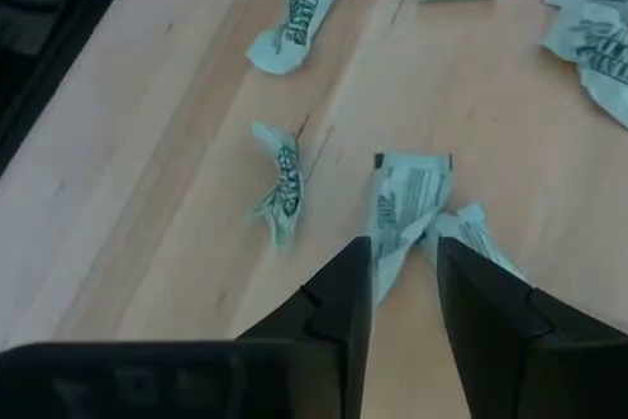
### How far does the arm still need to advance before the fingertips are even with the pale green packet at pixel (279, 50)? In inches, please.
Roughly 4 in.

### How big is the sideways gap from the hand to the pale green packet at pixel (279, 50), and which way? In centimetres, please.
Left 5 cm.

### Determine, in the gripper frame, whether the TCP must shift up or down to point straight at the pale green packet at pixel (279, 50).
Up.

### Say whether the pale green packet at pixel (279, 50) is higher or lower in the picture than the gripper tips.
Higher.

